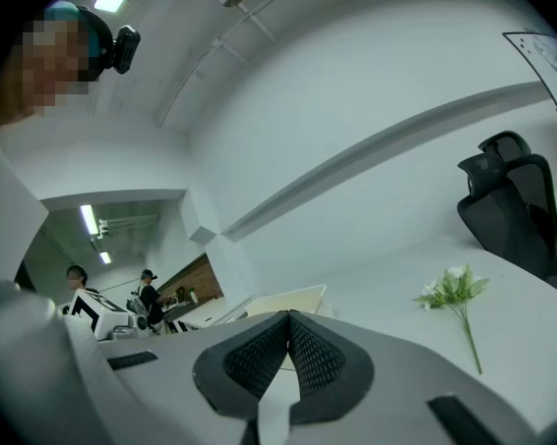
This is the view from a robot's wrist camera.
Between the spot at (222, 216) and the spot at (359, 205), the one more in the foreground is the spot at (359, 205).
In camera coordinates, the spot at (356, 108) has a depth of 0.8 meters.
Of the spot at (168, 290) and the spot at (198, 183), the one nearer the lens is the spot at (198, 183).
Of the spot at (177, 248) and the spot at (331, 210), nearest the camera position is the spot at (331, 210).
